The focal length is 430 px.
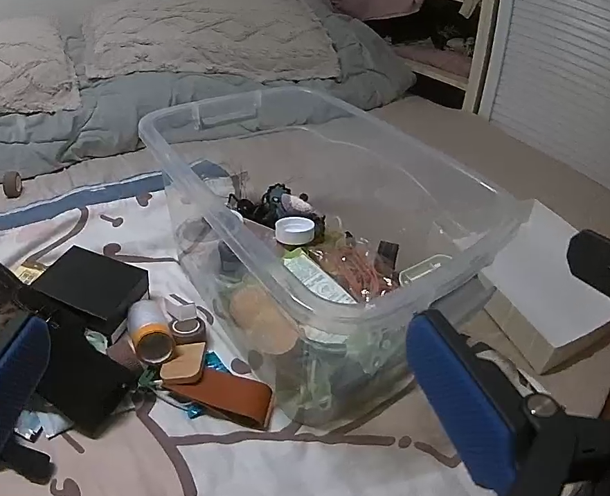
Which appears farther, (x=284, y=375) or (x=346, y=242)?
(x=346, y=242)

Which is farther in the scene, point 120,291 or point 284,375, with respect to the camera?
point 120,291

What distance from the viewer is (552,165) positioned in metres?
1.008

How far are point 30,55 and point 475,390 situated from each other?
96.1cm

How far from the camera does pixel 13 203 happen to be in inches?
24.82

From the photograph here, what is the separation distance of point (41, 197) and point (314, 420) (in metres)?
0.610

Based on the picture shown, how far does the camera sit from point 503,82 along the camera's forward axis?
1.102 meters

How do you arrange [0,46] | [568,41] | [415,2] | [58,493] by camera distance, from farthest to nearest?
[415,2] > [568,41] > [0,46] > [58,493]

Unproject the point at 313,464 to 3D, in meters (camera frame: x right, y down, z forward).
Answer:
(0.016, 0.204, 0.367)

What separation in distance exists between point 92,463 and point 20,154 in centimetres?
64.2

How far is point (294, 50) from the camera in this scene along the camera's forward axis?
106.2 cm

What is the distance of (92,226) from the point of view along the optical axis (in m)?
0.566

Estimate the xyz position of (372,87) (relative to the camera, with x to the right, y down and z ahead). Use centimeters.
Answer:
(20.8, -45.6, 117.0)

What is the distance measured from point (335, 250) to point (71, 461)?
37.8 centimetres

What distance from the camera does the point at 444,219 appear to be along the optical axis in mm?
472

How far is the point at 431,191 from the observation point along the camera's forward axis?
478 millimetres

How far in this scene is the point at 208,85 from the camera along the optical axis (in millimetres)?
945

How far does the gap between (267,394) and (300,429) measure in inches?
1.94

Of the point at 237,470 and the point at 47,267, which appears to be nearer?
the point at 237,470

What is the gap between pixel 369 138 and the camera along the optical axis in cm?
52.9

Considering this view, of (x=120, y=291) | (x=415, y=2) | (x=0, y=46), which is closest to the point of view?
(x=120, y=291)

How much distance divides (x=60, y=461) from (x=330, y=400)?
0.265 metres

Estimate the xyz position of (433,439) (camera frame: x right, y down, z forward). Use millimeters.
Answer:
(137, 196, 392)
